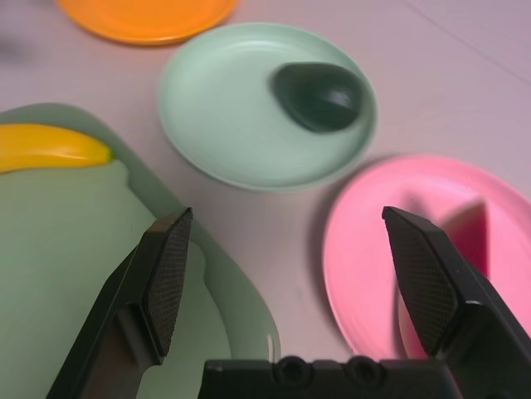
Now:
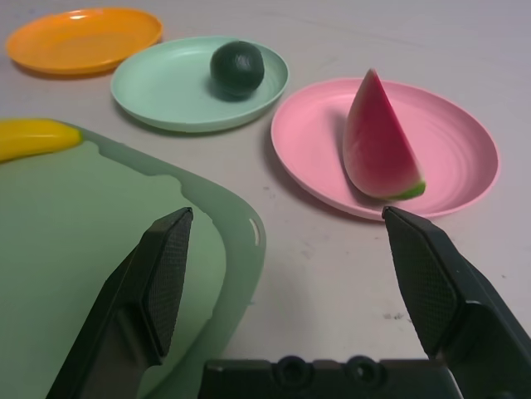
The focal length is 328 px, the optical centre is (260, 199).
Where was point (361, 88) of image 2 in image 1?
[458, 224]
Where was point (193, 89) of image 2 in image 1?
[253, 108]
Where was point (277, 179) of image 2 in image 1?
[314, 284]
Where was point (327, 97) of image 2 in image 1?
[411, 176]
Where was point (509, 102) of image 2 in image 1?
out of view
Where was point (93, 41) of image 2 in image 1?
out of view
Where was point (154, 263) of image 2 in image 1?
on the gripper
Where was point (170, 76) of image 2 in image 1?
[231, 78]
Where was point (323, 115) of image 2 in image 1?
[398, 201]
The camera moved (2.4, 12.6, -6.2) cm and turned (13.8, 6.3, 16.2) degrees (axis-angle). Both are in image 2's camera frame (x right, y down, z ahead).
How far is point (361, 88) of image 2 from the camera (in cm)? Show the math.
In image 1: (458, 224)
Lens distortion: small
With the camera's turn undone = (458, 224) rotated by (-13.8, -6.3, -16.2) degrees = (426, 251)
Shift in y = 251 - 88 = 163 px
Pixels from centre = 251 - 199 = 52 px
Depth = (focal length * move down - pixels from centre * move ahead) / shift = (328 * 12.6 - 52 * (-6.2)) / 163 = (4132.8 - (-322.4)) / 163 = 4455.2 / 163 = 27.3 cm
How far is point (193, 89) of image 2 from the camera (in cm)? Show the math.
In image 1: (253, 108)
Lens distortion: small
With the camera's turn undone = (253, 108) rotated by (-13.8, -6.3, -16.2) degrees = (204, 198)
Shift in y = 198 - 89 = 109 px
Pixels from centre = 198 - 199 = -1 px
Depth = (focal length * move down - pixels from centre * move ahead) / shift = (328 * 12.6 - (-1) * (-6.2)) / 109 = (4132.8 - 6.2) / 109 = 4126.6 / 109 = 37.9 cm
